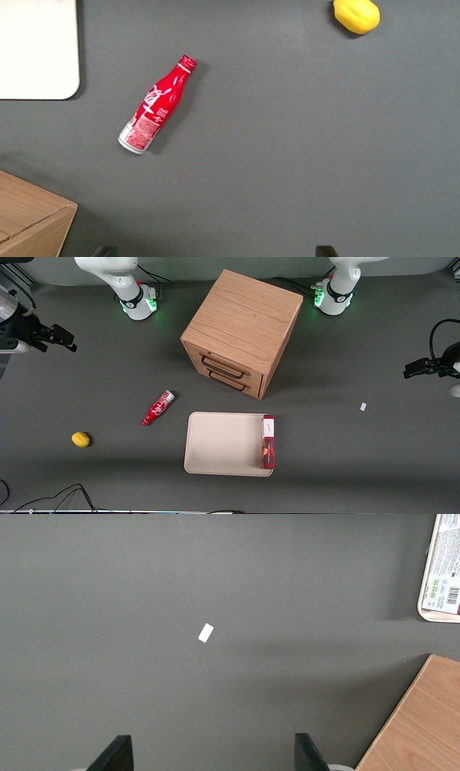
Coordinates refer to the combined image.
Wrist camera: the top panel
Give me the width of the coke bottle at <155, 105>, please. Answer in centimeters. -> About 5.2cm
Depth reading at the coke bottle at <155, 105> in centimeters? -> About 55.9cm
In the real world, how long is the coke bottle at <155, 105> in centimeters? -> About 19.1cm
